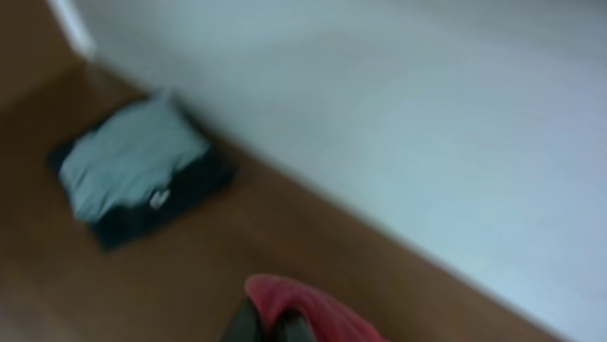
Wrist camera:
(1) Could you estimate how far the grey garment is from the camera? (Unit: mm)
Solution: About 573 millimeters.
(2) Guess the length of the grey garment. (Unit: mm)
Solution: About 229 millimeters.
